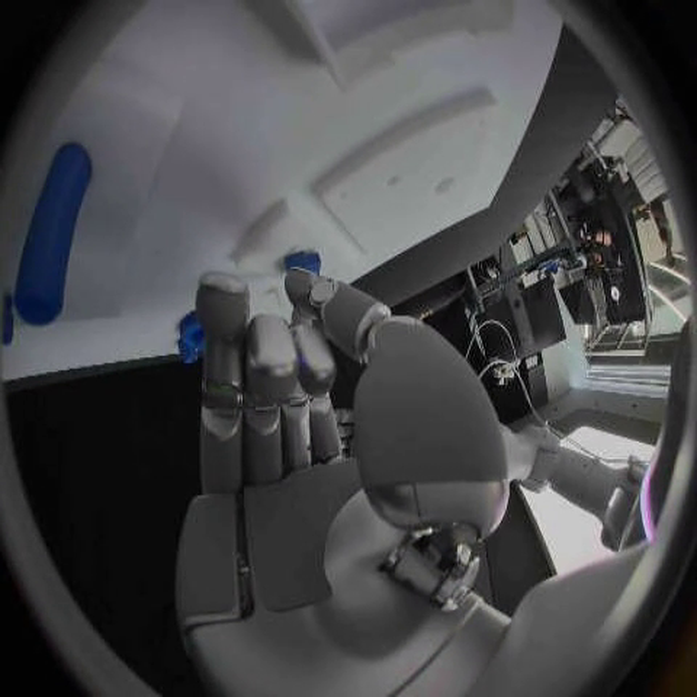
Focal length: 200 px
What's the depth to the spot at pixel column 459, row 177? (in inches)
about 4.4 inches
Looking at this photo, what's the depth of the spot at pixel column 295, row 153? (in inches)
about 2.8 inches
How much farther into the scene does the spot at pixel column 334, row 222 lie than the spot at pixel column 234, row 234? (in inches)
about 1.2 inches
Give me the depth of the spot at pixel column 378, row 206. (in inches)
about 4.7 inches
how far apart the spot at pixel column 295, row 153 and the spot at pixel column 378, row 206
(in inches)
about 2.6 inches
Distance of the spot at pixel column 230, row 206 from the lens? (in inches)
about 3.1 inches
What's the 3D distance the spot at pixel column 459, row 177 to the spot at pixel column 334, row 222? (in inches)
about 4.0 inches
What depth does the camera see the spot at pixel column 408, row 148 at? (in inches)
about 3.1 inches
